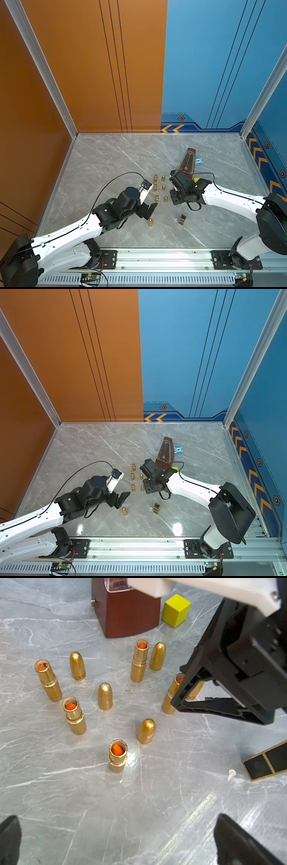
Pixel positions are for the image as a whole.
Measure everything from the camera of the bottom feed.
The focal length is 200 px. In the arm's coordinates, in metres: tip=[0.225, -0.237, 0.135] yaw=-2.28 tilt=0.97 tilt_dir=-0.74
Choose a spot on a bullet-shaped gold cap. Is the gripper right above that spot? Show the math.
Bullet-shaped gold cap: at (105, 695)
Where the gripper would land: (114, 827)
Offset right in the image ~ -0.012 m
Offset up in the image ~ 0.128 m
Image right, in the arm's axes = (cos(yaw), sin(yaw)) = (cos(-2.28), sin(-2.28)) = (-0.651, -0.759)
Image up, in the arm's axes = (-sin(yaw), cos(yaw)) = (0.759, -0.651)
Move = offset right * image right + offset up * image up = -0.012 * (-0.651, -0.759) + 0.128 * (0.759, -0.651) = (0.105, -0.074) m
Target = tip + move = (0.225, -0.237) + (0.105, -0.074) = (0.330, -0.311) m
Distance to move = sqrt(0.105**2 + (-0.074)**2) = 0.128 m
Lined up (within 0.02 m)? 0.128 >= 0.02, so no
